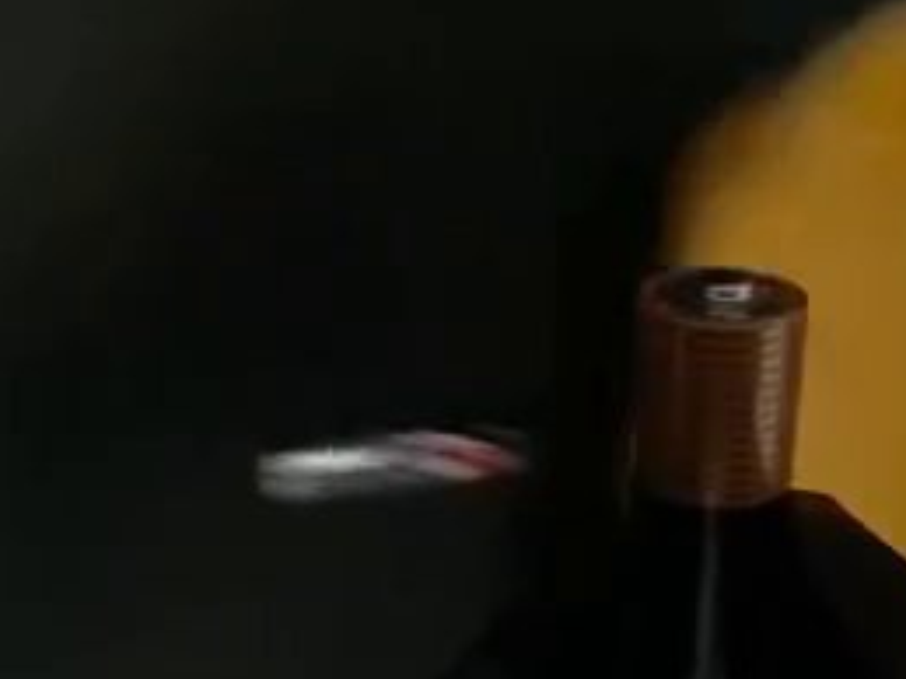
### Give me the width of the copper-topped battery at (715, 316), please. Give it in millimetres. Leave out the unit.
13

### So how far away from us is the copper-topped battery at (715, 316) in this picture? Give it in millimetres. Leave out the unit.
87

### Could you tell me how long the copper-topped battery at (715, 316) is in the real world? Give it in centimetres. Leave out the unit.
1.9

